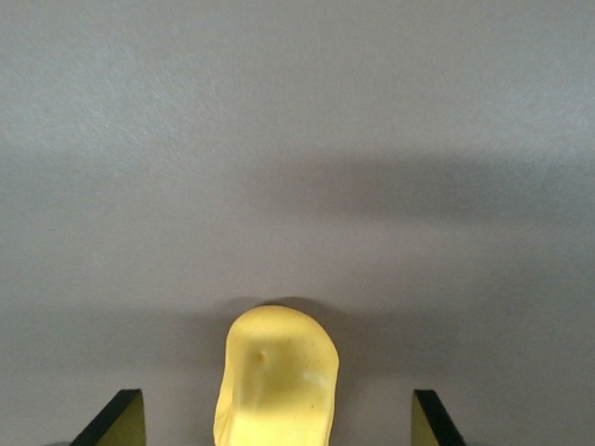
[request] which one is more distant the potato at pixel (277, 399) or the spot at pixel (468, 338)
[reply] I'd go with the spot at pixel (468, 338).
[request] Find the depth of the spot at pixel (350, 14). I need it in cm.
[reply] The camera is 20.6 centimetres from the spot at pixel (350, 14).
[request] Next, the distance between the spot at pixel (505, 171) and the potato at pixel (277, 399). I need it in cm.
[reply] ~14.7 centimetres
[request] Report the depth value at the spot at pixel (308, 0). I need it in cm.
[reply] 20.5 centimetres or so.
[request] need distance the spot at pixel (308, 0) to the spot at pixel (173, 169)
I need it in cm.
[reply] Around 9.7 centimetres, point to point.
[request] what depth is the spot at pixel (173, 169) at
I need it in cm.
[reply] Approximately 21.7 centimetres.
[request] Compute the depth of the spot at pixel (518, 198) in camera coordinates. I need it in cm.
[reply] Approximately 21.5 centimetres.
